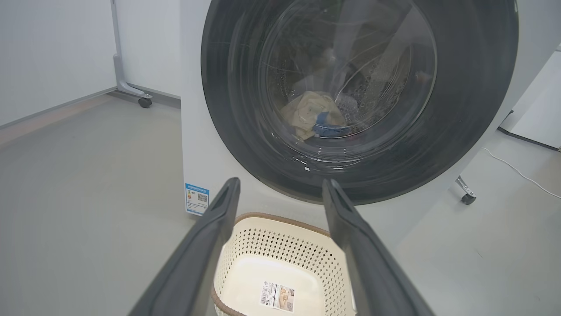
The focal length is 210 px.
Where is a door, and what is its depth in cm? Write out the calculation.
Location: (460, 110)
Edges: (207, 102), (501, 102)
Span in the image = 501 − 207 = 294 px
Real span ≈ 46.1 cm
Depth = focal length × real span / span in the image = 210 × 46.1 / 294 = 32.9 cm
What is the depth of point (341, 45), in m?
0.376
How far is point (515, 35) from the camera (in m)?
0.256
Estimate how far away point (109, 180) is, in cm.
67.2
